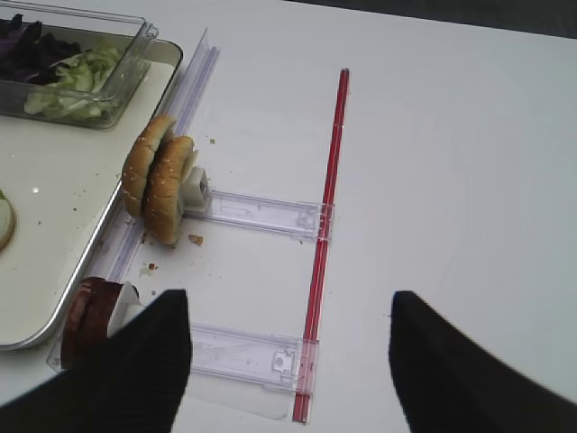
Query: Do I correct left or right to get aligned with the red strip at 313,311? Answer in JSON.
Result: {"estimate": "right"}
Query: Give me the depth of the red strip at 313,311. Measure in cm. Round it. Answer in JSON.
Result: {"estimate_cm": 35}
